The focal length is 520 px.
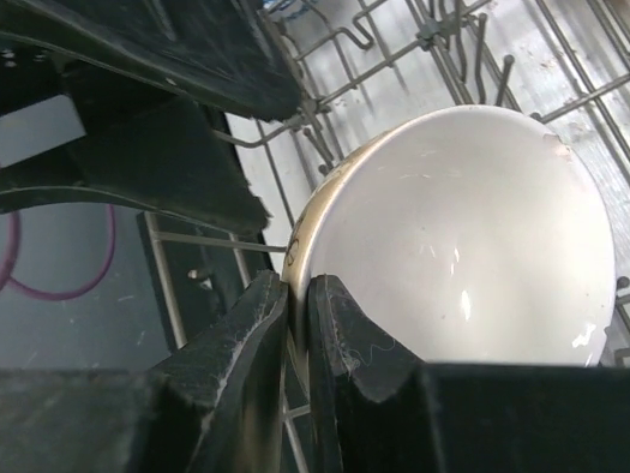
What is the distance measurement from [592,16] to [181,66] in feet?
0.988

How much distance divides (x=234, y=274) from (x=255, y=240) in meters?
0.034

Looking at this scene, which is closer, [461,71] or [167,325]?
[461,71]

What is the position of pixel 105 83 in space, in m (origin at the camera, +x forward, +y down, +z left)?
(0.207, -0.062, 0.085)

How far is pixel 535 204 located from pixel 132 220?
1.450ft

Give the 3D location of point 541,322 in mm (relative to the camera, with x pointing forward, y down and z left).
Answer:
(183, 30, -79)

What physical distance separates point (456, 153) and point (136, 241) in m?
0.425

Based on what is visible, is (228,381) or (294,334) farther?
(294,334)

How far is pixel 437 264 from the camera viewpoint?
7.46 inches

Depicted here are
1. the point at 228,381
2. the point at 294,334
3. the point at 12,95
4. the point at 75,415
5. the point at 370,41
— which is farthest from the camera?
the point at 370,41

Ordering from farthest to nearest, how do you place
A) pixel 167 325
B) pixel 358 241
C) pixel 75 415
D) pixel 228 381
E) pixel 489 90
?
pixel 167 325 → pixel 489 90 → pixel 358 241 → pixel 228 381 → pixel 75 415

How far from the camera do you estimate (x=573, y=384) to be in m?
0.033

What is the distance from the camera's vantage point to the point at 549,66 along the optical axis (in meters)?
0.336

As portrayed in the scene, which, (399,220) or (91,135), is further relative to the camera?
(91,135)

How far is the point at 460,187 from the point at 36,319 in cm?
58.3

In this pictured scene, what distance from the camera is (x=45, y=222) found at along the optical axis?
2.021ft

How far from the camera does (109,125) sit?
8.87 inches

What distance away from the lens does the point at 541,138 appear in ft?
0.533

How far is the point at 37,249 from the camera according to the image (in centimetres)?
61.9

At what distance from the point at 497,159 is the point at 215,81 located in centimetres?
9.4

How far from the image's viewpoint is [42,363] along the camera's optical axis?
0.595 metres

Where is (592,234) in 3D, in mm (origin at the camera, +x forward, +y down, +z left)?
(170, -1, -90)

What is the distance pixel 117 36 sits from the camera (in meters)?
0.127
